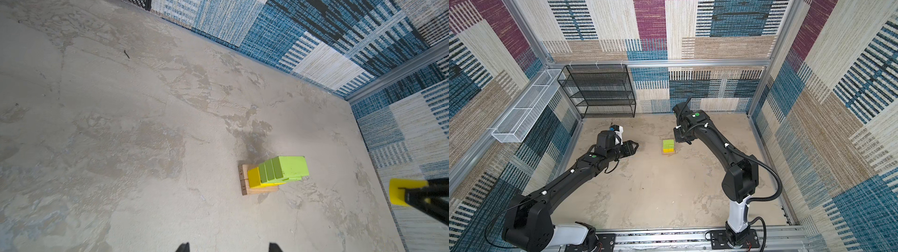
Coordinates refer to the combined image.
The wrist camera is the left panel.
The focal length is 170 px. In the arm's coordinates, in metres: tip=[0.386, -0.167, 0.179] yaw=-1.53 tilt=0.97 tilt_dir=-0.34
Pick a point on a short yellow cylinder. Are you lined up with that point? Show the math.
Short yellow cylinder: pixel (396, 194)
Where the gripper would land if lowered vertically: (167, 226)
Error right in the picture ≈ 0.220 m
Error up in the picture ≈ 0.032 m
Picture right, in the arm's axes = (cos(yaw), sin(yaw)) = (cos(-1.53), sin(-1.53)) = (0.041, -0.999)
Picture up, in the arm's axes = (-sin(yaw), cos(yaw)) = (0.999, 0.041)
Move = error right × picture right + error up × picture up = 0.220 × (0.041, -0.999) + 0.032 × (0.999, 0.041) = (0.041, -0.218) m
Goal = tip + move = (0.386, -0.167) + (0.041, -0.218) = (0.427, -0.385) m
Length of the move = √(0.041² + (-0.218)²) = 0.222 m
Lined up (within 0.02 m)? 0.222 ≥ 0.02, so no
